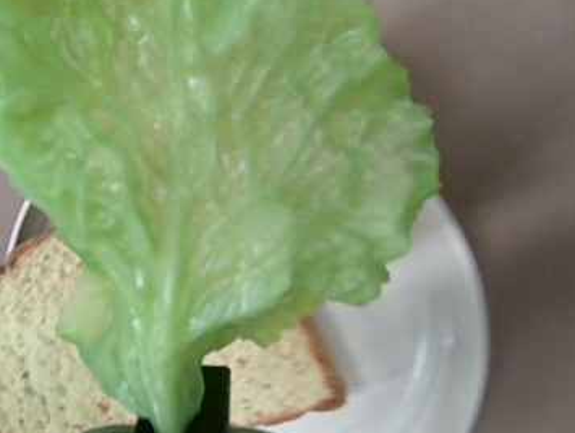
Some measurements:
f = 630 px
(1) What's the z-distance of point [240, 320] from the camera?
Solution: That's 13.2 cm.
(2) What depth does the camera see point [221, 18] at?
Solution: About 11.9 cm from the camera.
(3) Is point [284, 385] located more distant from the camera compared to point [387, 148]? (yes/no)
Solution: Yes.
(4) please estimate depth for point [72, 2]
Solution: Around 11.6 cm.
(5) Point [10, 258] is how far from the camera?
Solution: I'd say 24.6 cm.
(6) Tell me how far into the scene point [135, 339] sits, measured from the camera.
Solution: It's about 12.6 cm away.
